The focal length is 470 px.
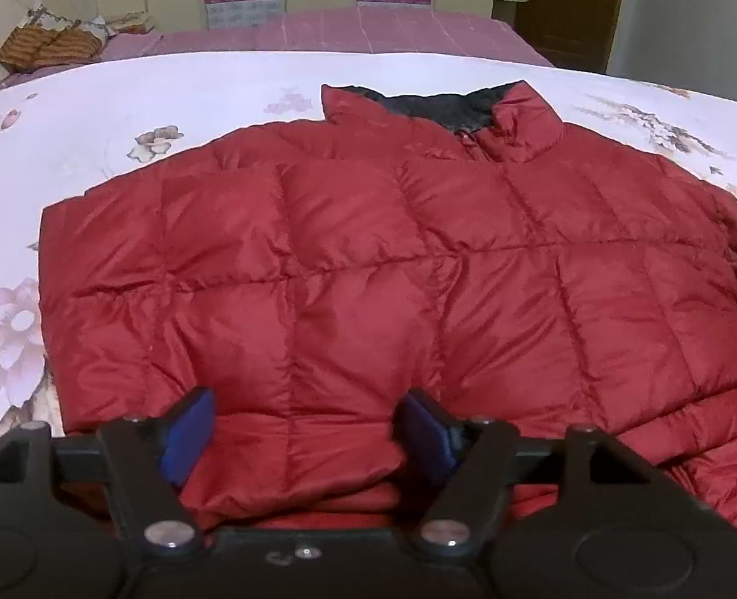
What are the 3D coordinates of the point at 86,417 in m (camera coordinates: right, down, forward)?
(-0.095, 0.041, 0.134)

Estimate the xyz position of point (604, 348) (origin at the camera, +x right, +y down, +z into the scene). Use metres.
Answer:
(0.093, 0.019, 0.165)

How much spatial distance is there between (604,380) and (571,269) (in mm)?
57

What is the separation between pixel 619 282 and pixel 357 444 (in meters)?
0.141

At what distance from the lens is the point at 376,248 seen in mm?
185

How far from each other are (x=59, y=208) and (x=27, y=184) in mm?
123

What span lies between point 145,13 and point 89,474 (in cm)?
260.9

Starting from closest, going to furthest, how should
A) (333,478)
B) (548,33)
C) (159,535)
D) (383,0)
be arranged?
(159,535) → (333,478) → (383,0) → (548,33)

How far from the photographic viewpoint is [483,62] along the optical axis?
0.517 meters

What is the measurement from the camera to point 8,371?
0.167m

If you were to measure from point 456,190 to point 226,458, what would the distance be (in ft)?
0.522

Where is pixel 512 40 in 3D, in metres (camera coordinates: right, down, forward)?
(0.587, -0.990, 1.551)

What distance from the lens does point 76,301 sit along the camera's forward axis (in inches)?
6.25

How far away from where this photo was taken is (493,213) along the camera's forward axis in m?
0.210

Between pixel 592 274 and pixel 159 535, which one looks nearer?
pixel 159 535

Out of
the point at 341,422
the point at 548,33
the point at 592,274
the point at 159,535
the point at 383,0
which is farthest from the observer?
the point at 548,33

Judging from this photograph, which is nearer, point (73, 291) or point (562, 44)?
point (73, 291)

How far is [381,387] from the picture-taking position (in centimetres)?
15.7

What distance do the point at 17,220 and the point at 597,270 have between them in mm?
344

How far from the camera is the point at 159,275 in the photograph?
0.568ft

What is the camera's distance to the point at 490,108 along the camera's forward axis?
0.359m

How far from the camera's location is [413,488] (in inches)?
5.23

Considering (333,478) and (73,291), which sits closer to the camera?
(333,478)
